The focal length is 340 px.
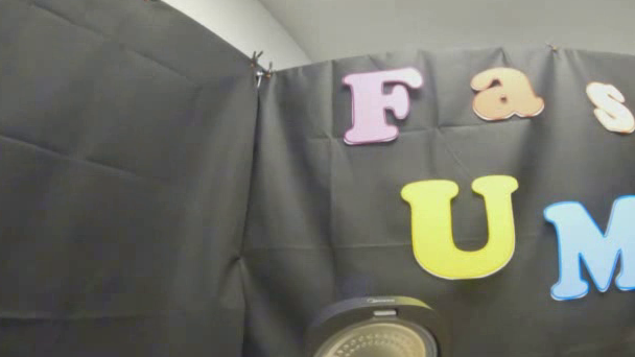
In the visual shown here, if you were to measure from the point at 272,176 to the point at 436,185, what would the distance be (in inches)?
22.77

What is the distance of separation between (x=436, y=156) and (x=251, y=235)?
27.38 inches

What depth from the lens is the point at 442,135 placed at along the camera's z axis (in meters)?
1.048

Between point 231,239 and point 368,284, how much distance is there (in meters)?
0.483

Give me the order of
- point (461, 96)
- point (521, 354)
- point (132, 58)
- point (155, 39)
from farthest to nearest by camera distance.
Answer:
point (461, 96), point (155, 39), point (132, 58), point (521, 354)

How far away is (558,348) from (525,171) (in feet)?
2.008

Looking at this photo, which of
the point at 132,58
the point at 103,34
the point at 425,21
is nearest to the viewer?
the point at 103,34

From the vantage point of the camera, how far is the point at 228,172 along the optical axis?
1160 mm

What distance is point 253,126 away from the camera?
135.6 centimetres

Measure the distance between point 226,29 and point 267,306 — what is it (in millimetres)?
2028

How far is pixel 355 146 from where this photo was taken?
1156mm

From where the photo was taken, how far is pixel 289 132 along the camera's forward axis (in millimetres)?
1296

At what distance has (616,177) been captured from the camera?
0.736 m

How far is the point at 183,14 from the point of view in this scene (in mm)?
1096

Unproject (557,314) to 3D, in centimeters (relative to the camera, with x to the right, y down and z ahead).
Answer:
(67.1, 40.9, 68.0)

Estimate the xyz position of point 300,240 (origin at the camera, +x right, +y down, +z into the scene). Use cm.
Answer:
(-5.7, 22.8, 106.4)

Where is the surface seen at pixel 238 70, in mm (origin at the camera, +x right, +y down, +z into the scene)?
(-347, -547, 1380)

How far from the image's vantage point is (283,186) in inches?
46.46

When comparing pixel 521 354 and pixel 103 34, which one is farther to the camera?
pixel 103 34

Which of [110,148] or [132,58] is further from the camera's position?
[132,58]

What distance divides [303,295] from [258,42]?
2.230 metres

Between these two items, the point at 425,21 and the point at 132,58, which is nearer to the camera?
the point at 132,58

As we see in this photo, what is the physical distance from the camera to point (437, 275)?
2.799ft
